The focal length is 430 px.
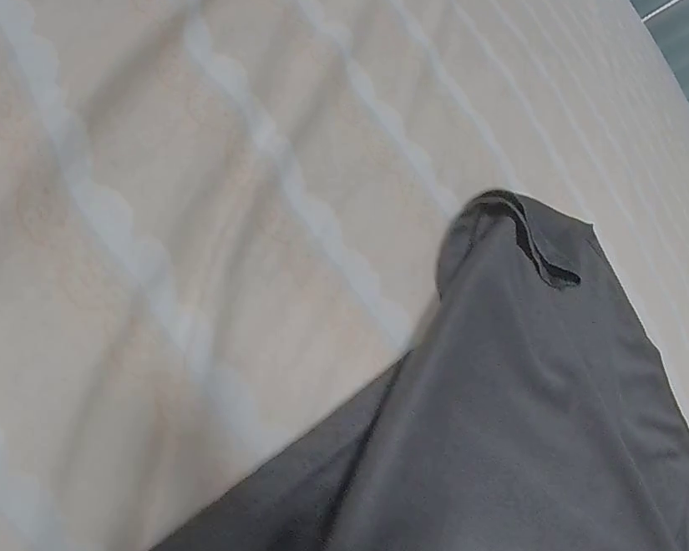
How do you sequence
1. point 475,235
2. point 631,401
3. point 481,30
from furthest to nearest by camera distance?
point 481,30
point 631,401
point 475,235

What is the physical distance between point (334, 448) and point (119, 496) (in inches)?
2.93

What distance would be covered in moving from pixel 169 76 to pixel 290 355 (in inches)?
4.99

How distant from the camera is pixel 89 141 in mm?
155

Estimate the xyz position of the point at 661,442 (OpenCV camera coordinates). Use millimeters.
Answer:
(254, 129, 269)

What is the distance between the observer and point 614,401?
250 mm

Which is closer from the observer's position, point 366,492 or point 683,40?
point 366,492

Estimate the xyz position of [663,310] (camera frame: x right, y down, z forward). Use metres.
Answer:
(0.309, 0.023, 0.350)

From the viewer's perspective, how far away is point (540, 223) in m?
0.264

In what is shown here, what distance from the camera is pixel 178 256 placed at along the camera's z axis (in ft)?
0.515

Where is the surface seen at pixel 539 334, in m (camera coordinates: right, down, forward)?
(0.109, 0.031, 0.227)

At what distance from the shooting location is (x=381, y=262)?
0.200 meters

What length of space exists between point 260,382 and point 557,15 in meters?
0.557

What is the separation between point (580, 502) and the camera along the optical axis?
0.202 meters

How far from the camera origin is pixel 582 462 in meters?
0.213

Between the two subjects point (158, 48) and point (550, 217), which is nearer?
point (158, 48)

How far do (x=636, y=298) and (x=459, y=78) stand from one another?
23.7 centimetres

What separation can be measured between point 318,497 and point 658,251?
1.443ft

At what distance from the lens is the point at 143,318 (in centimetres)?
14.4

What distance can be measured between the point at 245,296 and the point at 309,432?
0.179ft

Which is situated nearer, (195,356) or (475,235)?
(195,356)

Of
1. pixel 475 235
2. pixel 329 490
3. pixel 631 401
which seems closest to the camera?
pixel 329 490

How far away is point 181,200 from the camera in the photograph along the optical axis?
6.50 inches
